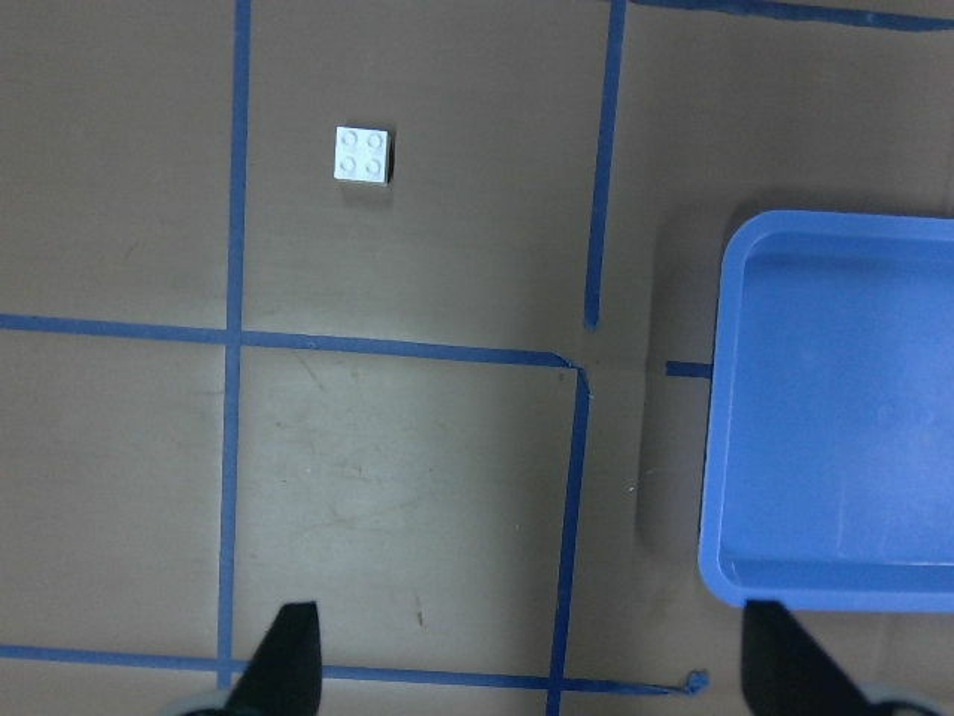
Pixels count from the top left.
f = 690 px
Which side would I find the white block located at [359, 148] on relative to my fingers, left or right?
left
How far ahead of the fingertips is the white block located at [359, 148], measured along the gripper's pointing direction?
about 301 millimetres
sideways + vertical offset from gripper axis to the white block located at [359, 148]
left: 92 millimetres, then up: 160 millimetres
